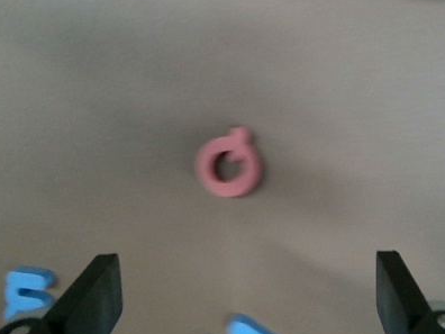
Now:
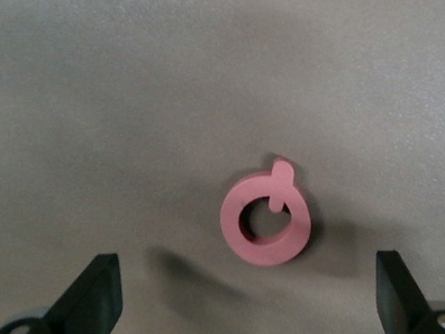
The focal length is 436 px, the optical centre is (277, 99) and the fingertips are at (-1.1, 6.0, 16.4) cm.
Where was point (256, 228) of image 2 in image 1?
[221, 171]
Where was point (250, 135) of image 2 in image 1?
[232, 104]
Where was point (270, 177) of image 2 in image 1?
[232, 137]
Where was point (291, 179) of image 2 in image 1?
[249, 141]
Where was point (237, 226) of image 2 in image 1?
[205, 169]
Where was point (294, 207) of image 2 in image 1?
[249, 158]
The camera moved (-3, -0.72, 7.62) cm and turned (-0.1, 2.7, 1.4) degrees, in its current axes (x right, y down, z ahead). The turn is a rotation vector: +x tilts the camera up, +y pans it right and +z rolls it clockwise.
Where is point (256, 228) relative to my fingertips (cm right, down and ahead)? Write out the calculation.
Same point in image 1: (221, 171)
Lens distortion: small
Without the rotation = (221, 171) rotated by (0.1, -2.7, -1.4) degrees = (202, 172)
Parallax in y = 172 - 228 = -56 px
Pixels from centre = 172 - 99 = 73 px
Depth = (focal length * move down - pixels from centre * move ahead) / parallax = (436 * (-0.72) - 73 * 7.62) / (-56) = (-313.92 - 556.26) / (-56) = -870.18 / (-56) = 15.5 cm
Right of the camera = (x - centre x) * depth / focal length = (256 - 277) * 15.5 / 436 = -0.7 cm
Down from the camera = (y - centre y) * depth / focal length = (228 - 99) * 15.5 / 436 = 4.6 cm
From the fingertips = (right, down, depth) - fingertips = (-0.7, 4.6, 15.5) - (-1.1, 6.0, 16.4) = (0.4, -1.4, -0.9) cm
Would closing now pinch that exact spot? maybe
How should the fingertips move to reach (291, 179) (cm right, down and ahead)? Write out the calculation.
Same point in image 1: (249, 141)
Lens distortion: small
Without the rotation = (249, 141) rotated by (0.1, -2.7, -1.4) degrees = (229, 141)
Parallax in x = 229 - 291 = -62 px
Pixels from centre = 229 - 277 = -48 px
Depth = (focal length * move right - pixels from centre * move ahead) / parallax = (436 * (-3) - (-48) * 7.62) / (-62) = (-1308 - (-365.76)) / (-62) = -942.24 / (-62) = 15.2 cm
Right of the camera = (x - centre x) * depth / focal length = (291 - 277) * 15.2 / 436 = 0.5 cm
Down from the camera = (y - centre y) * depth / focal length = (179 - 99) * 15.2 / 436 = 2.8 cm
From the fingertips = (right, down, depth) - fingertips = (0.5, 2.8, 15.2) - (-1.1, 6.0, 16.4) = (1.6, -3.2, -1.2) cm
Would closing now pinch that exact spot? no
